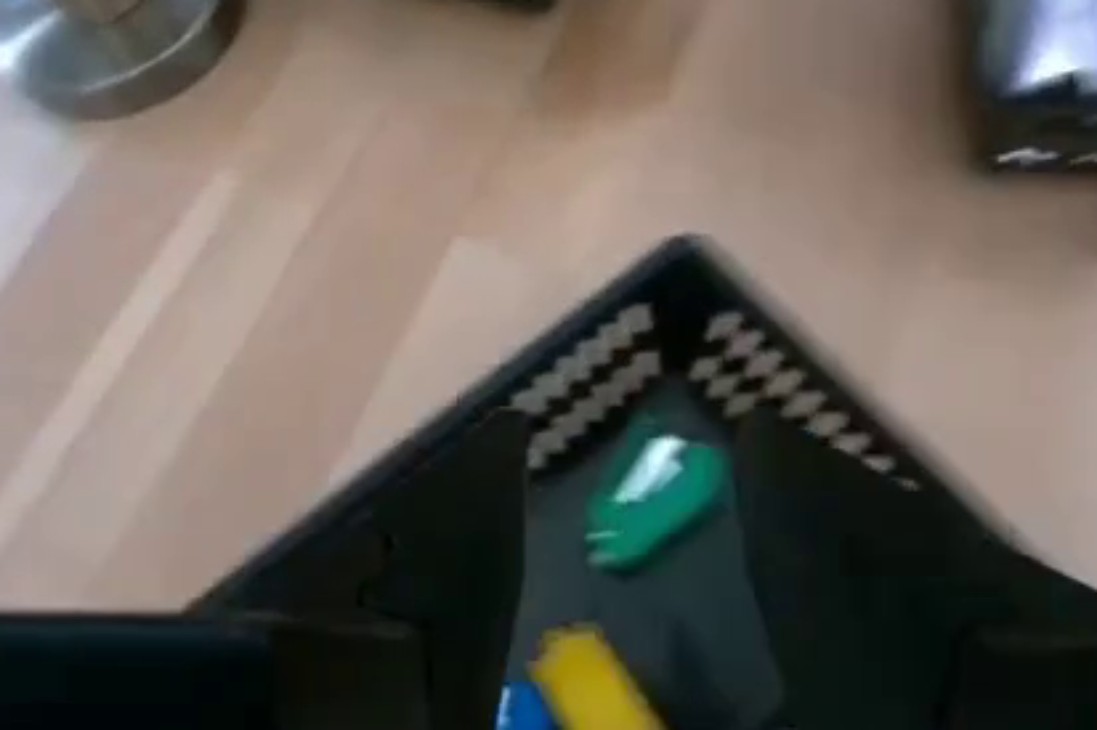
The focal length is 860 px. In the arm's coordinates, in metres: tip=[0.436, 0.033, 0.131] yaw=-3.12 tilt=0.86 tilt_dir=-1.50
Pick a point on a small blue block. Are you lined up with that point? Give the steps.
Small blue block: pixel (527, 710)
Going straight down, the gripper lands at: (625, 619)
Gap right in the picture ≈ -0.024 m
Gap up in the picture ≈ -0.022 m
Picture right, in the arm's axes = (cos(yaw), sin(yaw)) = (cos(-3.12), sin(-3.12)) = (-1.000, -0.022)
Picture up, in the arm's axes = (-sin(yaw), cos(yaw)) = (0.022, -1.000)
Move = gap right × picture right + gap up × picture up = -0.024 × (-1.000, -0.022) + (-0.022) × (0.022, -1.000) = (0.024, 0.023) m
New position = tip + move = (0.436, 0.033) + (0.024, 0.023) = (0.460, 0.056) m
Length of the move = √(0.024² + 0.023²) = 0.033 m
Lined up (within 0.02 m)? 0.033 ≥ 0.02, so no
